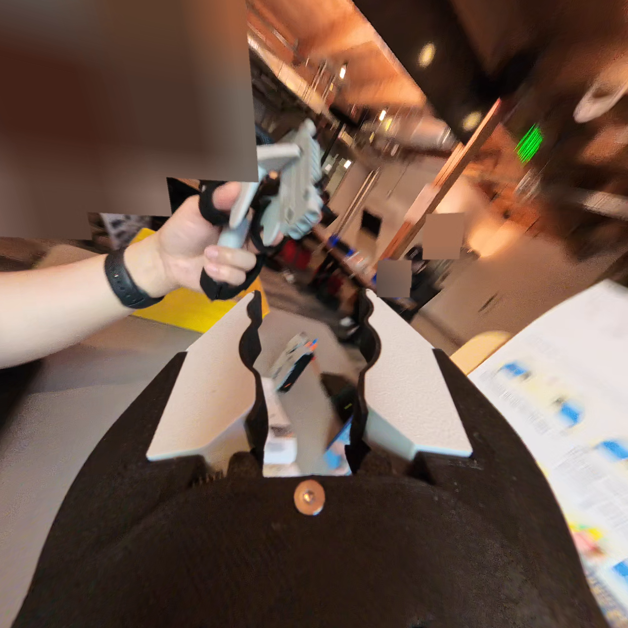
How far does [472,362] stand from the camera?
446 millimetres

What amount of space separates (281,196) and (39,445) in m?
0.359

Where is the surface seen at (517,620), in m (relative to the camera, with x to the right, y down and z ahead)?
(0.029, 0.043, 0.037)

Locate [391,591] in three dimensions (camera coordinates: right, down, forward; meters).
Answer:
(0.012, 0.042, 0.040)

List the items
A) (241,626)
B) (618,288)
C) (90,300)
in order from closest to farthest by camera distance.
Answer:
(241,626)
(90,300)
(618,288)

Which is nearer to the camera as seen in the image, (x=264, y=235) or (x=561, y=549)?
(x=561, y=549)

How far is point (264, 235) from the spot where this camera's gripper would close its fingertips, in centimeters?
10.4

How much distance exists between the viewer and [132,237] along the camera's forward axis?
4.767ft

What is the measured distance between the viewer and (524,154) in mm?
3367

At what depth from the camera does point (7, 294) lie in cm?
25.0

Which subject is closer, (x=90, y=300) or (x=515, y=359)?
(x=90, y=300)

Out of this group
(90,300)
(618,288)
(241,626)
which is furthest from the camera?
(618,288)

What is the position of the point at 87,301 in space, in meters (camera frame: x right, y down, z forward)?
(-0.224, -0.013, 0.261)

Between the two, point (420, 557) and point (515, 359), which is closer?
point (420, 557)

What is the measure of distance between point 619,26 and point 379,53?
320.4cm

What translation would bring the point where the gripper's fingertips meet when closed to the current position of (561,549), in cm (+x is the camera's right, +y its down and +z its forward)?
(4.6, 5.5, -10.6)

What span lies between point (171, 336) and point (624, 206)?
496.4 centimetres

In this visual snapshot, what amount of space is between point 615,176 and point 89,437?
600.7cm

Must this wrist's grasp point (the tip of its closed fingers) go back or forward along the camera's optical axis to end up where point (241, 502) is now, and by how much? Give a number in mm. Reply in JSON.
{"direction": "back", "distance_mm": 104}

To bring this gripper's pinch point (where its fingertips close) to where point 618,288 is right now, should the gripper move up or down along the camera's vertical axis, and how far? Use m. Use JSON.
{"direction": "up", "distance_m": 0.031}

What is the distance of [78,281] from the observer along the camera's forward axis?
25.9 cm

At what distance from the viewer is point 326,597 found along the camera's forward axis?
3.9 cm

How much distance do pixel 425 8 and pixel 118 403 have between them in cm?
348.4

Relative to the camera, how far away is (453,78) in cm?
261.0

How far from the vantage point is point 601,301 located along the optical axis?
1.439 ft

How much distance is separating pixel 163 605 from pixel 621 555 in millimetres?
494

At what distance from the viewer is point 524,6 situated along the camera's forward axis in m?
2.475
